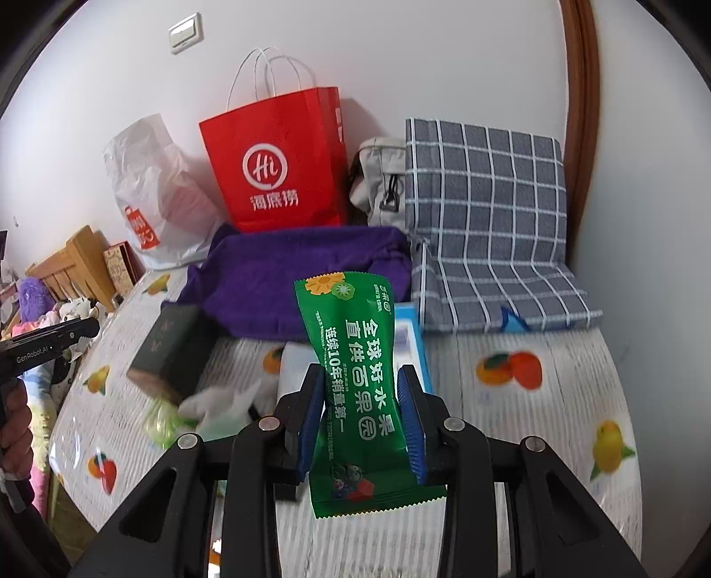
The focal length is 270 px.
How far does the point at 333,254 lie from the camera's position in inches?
17.56

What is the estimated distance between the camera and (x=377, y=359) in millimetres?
118

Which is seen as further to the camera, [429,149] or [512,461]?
[429,149]

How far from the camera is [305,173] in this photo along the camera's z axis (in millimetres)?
406

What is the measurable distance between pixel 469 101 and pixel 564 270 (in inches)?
13.86

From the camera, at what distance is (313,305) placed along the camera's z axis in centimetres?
13.4

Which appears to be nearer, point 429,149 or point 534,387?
point 534,387

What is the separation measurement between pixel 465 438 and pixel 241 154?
49.1 cm

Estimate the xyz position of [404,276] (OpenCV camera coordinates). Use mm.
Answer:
(55, -33, 347)

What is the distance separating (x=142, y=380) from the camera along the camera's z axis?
0.230 metres

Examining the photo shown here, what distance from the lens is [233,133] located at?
0.358 meters

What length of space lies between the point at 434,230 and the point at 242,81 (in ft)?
1.585

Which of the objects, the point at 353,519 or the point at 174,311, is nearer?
the point at 353,519

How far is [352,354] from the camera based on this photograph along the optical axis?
118mm

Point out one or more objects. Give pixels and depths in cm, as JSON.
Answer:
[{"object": "dark box", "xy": [171, 351], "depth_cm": 25.5}, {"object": "checked cushion", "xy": [485, 214], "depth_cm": 35.3}]

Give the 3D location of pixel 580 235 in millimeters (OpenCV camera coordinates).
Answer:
(492, -149, 455)

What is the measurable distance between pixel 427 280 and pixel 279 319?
0.182 meters

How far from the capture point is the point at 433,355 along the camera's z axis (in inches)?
11.60
